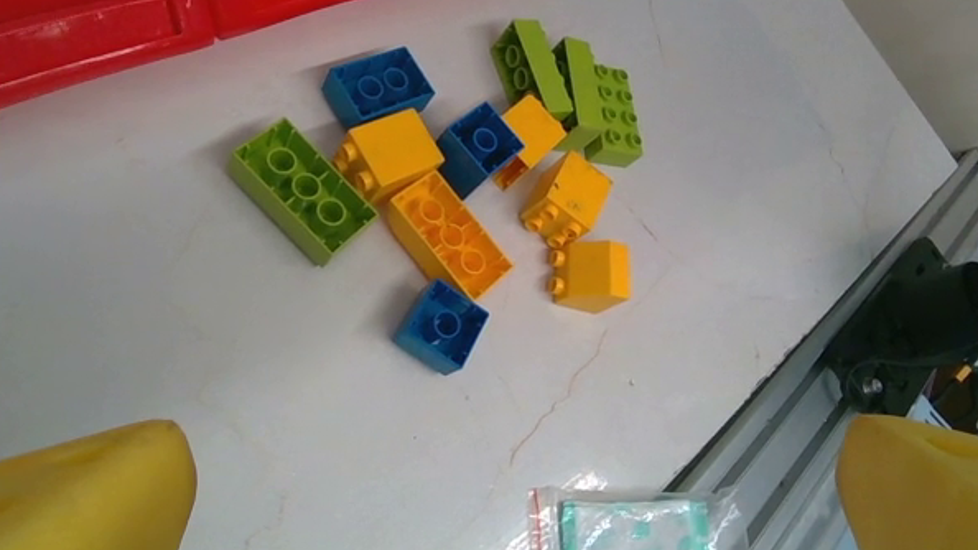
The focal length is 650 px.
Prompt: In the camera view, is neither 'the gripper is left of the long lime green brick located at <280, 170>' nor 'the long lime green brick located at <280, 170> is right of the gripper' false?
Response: no

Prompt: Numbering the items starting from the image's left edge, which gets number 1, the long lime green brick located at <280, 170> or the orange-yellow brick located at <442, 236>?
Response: the long lime green brick

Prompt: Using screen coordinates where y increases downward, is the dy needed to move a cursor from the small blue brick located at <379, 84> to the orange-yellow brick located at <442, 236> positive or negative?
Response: positive

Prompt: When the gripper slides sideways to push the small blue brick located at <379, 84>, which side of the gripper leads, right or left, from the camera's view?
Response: left

